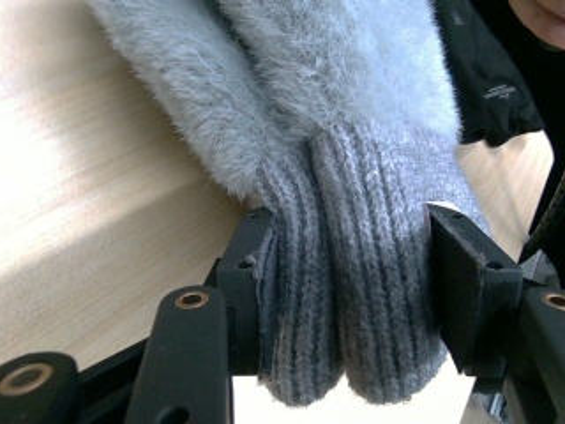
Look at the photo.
Along the viewing direction, how far away is the spot at pixel (x=302, y=290), in mm? 89mm
Along the viewing direction, how far away is the spot at pixel (x=149, y=52), in mm? 103mm
Along the viewing direction, how far away is the spot at pixel (x=306, y=278), in mm? 89mm
Along the viewing direction, how far away is the spot at pixel (x=4, y=68), in mm? 130mm
Along the viewing direction, how far away is the spot at pixel (x=308, y=292), in mm? 89mm
Along the viewing direction, how far away is the spot at pixel (x=509, y=248), in mm? 272mm
Measure the straight-line distance from the spot at pixel (x=4, y=68) to the spot at pixel (x=126, y=258). In mm, please. 71mm
how far between the spot at pixel (x=509, y=248) and the spot at pixel (x=149, y=52)
In mm, please. 274mm
